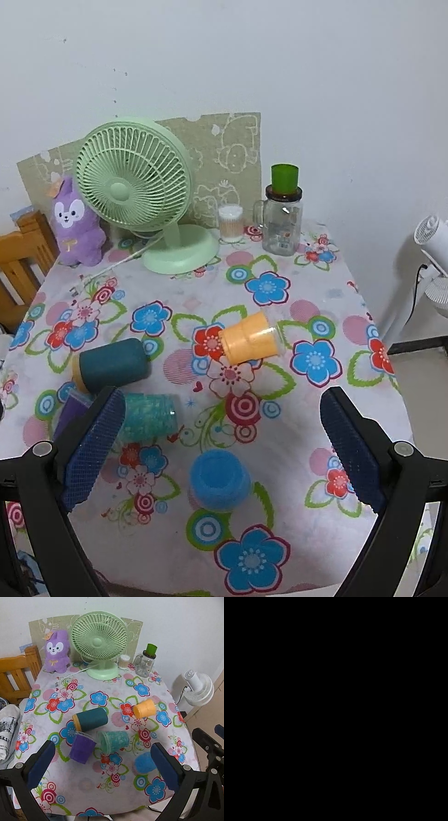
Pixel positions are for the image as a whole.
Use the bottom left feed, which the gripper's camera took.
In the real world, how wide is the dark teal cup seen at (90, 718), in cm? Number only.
6.3
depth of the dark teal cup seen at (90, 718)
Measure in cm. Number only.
36.2
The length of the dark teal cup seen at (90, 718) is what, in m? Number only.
0.111
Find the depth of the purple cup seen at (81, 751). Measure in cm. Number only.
29.3
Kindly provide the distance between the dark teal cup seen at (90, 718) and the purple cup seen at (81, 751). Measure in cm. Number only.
10.9
